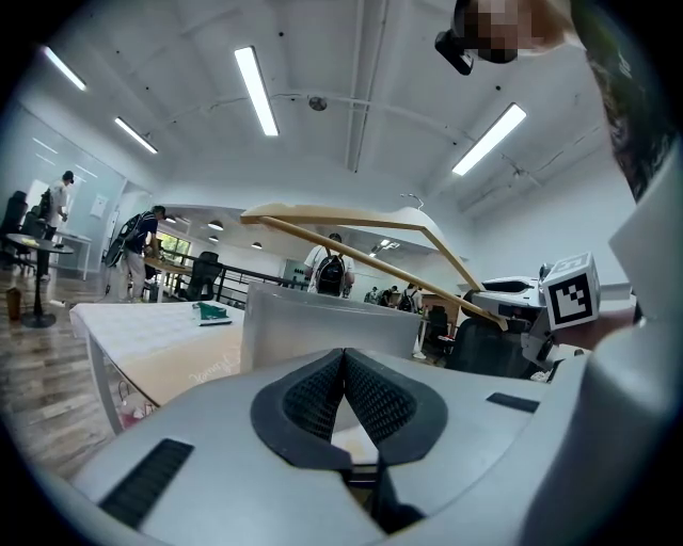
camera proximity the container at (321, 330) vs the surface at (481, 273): The container at (321, 330).
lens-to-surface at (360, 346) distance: 0.8 ft.
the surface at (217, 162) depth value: 10.3 ft.
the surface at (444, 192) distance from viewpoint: 10.4 ft.
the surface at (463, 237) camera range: 10.6 ft.
